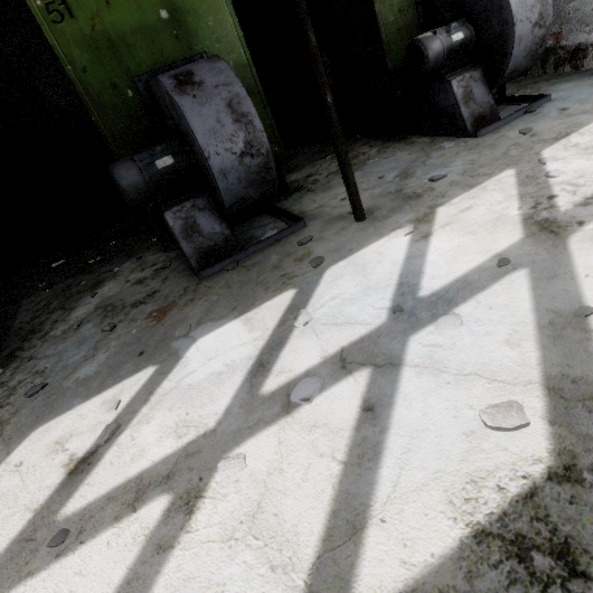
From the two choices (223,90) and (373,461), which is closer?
(373,461)

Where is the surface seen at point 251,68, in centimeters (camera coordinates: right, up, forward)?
(-56, 288, 523)

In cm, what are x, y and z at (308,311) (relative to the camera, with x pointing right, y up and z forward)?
(10, -11, 328)

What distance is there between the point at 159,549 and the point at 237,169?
10.7ft

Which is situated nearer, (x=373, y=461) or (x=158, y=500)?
(x=373, y=461)

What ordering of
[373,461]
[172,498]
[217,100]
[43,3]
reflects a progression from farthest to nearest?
[43,3]
[217,100]
[172,498]
[373,461]

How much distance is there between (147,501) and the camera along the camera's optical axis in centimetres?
228

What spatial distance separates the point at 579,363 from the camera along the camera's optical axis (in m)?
2.02

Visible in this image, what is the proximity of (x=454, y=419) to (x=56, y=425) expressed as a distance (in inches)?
111

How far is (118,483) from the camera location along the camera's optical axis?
247 cm

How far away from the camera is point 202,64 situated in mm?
4126

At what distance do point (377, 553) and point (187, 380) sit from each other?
1.85 metres

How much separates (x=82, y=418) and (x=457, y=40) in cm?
588

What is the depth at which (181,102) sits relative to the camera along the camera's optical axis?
153 inches

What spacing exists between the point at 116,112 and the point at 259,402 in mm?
4013

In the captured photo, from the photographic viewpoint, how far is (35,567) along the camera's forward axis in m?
2.18

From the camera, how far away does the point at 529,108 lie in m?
5.51

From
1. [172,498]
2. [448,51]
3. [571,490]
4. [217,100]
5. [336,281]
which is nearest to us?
[571,490]

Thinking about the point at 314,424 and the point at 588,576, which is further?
the point at 314,424

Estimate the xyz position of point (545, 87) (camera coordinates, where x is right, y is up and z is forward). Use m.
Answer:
(3.86, 3.23, 6.22)

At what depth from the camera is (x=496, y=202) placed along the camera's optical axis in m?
3.70

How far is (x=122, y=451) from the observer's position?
268 cm

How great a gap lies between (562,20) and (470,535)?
785cm
